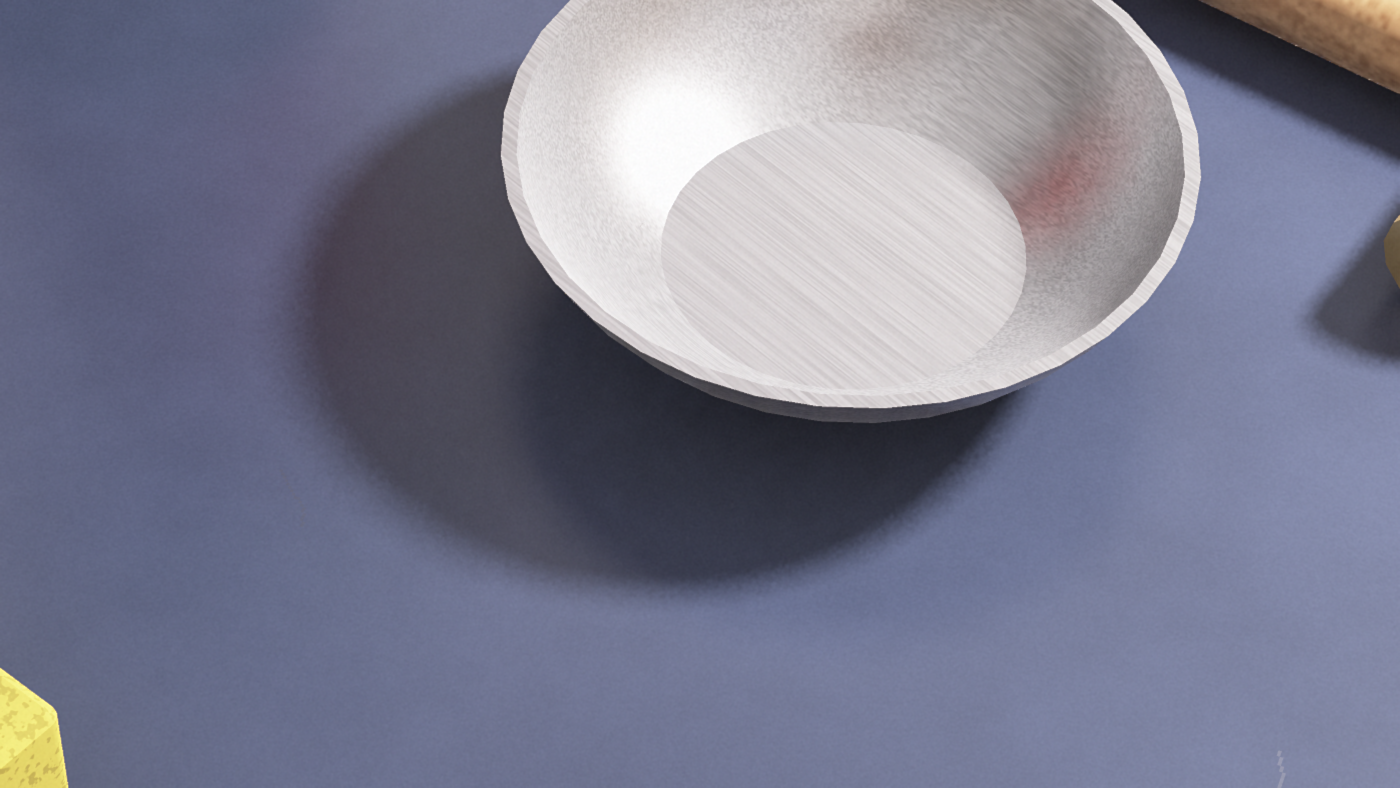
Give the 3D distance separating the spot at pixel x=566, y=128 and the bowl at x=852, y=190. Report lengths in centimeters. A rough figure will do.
6

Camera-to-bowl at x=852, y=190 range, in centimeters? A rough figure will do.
84

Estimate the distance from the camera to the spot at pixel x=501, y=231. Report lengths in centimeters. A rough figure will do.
84

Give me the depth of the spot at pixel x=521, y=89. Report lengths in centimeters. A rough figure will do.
81

